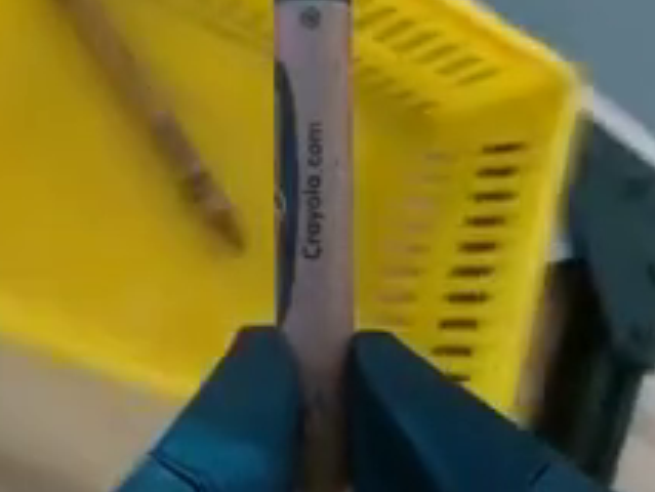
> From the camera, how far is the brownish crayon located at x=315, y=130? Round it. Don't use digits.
ten centimetres
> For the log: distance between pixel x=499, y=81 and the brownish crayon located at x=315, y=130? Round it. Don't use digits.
eighteen centimetres
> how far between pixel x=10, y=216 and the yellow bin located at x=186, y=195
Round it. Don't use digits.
five centimetres
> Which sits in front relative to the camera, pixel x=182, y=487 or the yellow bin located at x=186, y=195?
pixel x=182, y=487
